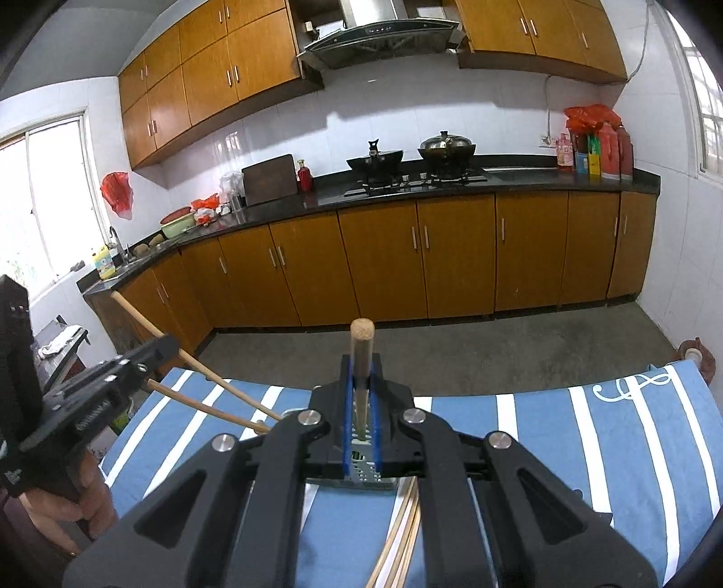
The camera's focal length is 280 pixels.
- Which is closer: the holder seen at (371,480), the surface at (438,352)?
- The holder seen at (371,480).
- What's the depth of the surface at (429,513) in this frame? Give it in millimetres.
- Approx. 47 mm.
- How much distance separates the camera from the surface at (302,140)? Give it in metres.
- Approx. 1.631 m.
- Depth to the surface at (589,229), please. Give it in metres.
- Approx. 1.057 m.
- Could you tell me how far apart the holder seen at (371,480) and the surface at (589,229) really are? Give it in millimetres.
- Approx. 1525 mm.
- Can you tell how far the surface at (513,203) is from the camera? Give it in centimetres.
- Approx. 110.7 cm.
